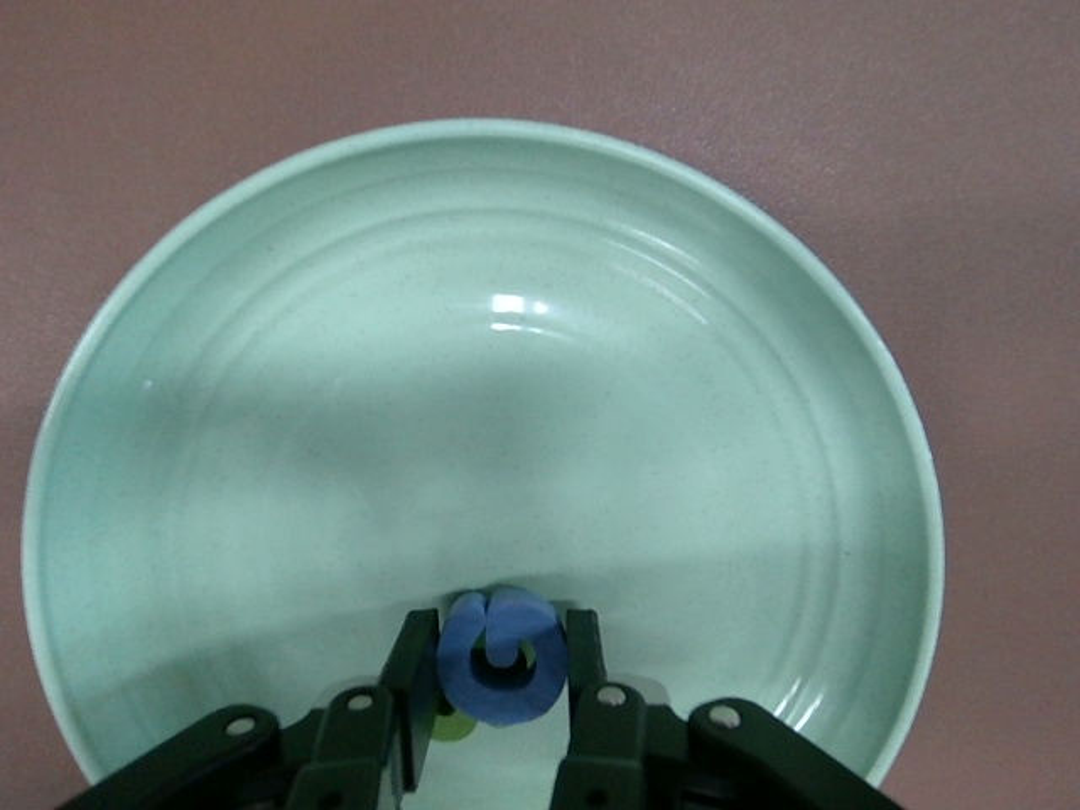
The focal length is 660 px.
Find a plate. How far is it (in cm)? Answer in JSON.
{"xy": [448, 358], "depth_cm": 15.3}
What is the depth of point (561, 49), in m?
0.146
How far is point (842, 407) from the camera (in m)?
0.141
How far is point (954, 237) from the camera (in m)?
0.152
